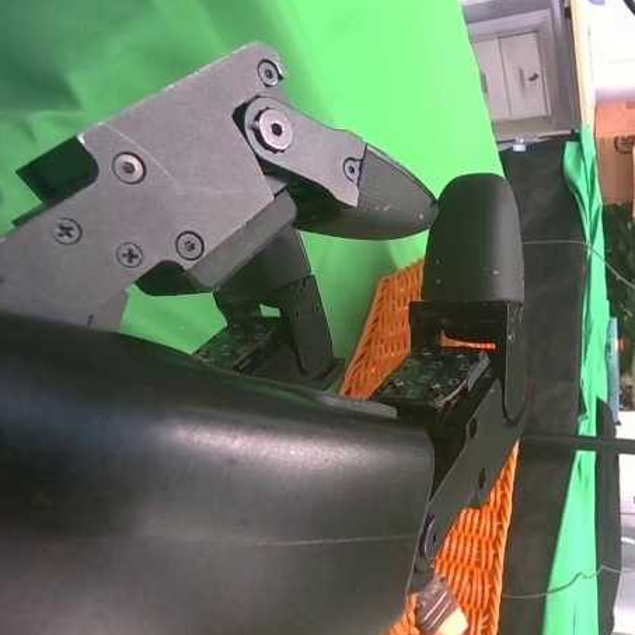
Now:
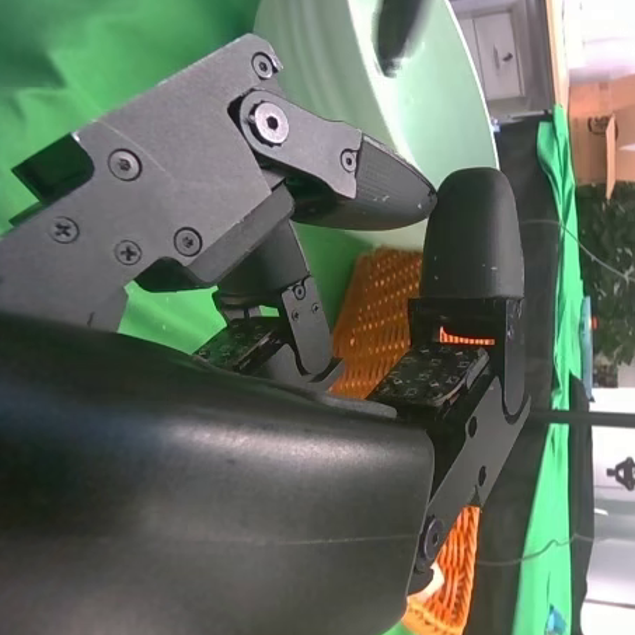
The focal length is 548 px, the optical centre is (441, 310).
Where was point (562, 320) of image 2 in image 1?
[589, 342]
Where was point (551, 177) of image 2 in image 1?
[578, 196]
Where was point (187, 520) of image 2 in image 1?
on the gripper
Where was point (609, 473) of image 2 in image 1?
out of view
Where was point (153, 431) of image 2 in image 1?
on the gripper
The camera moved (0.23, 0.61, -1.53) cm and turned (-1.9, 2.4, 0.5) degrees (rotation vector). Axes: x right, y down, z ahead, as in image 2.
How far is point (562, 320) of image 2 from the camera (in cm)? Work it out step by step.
In image 1: (589, 342)
Lens distortion: small
Corrected for the turn = (589, 342) rotated by (1.9, -2.4, -0.5) degrees = (565, 322)
Disparity in x = 565 - 562 = 3 px, too small to triangulate
Estimated depth ~ 106.4 cm
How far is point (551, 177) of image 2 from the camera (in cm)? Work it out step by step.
In image 1: (578, 196)
Lens distortion: small
Corrected for the turn = (578, 196) rotated by (1.9, -2.4, -0.5) degrees = (554, 177)
Disparity in x = 554 - 551 = 3 px, too small to triangulate
Estimated depth ~ 120.2 cm
